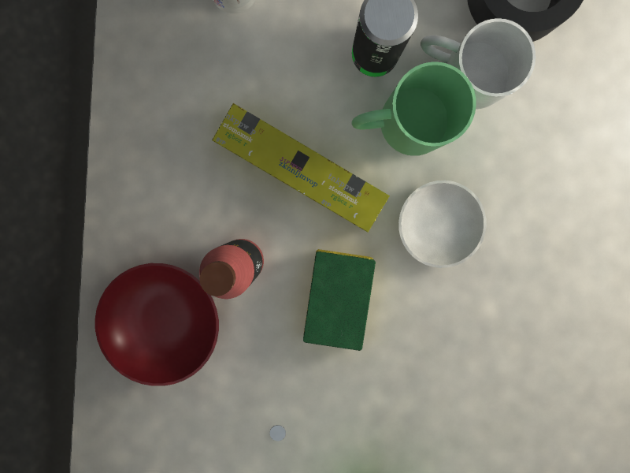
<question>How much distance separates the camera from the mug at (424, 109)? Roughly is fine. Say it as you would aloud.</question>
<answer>Twenty-five inches.</answer>
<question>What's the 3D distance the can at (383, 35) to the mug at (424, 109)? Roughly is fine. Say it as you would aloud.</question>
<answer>Six inches.</answer>
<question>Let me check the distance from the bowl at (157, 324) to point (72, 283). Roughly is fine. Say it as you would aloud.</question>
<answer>Six inches.</answer>
